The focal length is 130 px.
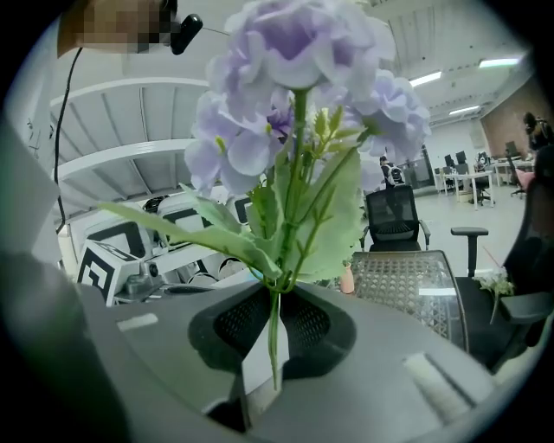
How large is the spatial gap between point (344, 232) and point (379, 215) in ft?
4.634

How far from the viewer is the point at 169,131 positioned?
701mm

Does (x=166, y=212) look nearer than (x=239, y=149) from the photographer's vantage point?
No

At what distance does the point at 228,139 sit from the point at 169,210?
0.628 m

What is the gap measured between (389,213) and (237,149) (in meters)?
1.482

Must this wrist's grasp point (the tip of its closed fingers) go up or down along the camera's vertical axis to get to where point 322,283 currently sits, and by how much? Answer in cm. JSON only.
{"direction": "down", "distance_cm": 28.7}

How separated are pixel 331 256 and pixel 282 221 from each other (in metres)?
0.048

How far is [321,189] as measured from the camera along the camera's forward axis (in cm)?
8.1

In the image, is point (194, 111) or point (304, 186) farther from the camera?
point (194, 111)

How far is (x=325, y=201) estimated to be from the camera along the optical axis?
0.083 meters

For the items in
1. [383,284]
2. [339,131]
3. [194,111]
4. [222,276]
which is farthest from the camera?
[222,276]

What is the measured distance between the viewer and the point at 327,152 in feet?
0.246

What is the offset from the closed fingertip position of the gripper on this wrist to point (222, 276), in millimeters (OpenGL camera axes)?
(-501, -476, -975)

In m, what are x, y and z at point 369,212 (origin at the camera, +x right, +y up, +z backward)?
(0.942, 0.061, -1.194)

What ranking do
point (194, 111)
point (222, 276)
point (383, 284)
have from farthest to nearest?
point (222, 276) > point (194, 111) > point (383, 284)

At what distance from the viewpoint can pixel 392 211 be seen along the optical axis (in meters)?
1.030

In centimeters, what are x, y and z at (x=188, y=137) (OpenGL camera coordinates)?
(-73.4, 66.6, -84.8)

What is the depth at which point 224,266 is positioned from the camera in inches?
45.30

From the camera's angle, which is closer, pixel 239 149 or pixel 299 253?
pixel 239 149

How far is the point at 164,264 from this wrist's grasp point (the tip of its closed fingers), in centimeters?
58.8

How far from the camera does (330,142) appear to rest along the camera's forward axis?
73 mm

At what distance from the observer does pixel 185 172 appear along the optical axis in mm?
725

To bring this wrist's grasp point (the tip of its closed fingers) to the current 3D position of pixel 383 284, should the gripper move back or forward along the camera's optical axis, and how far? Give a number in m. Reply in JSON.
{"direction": "forward", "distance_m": 0.345}

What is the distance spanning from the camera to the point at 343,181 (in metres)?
0.079

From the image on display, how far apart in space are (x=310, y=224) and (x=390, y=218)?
4.728 feet

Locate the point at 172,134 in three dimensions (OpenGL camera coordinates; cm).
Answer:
(-81.1, 64.7, -74.5)

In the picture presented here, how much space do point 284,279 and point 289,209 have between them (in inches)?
2.10
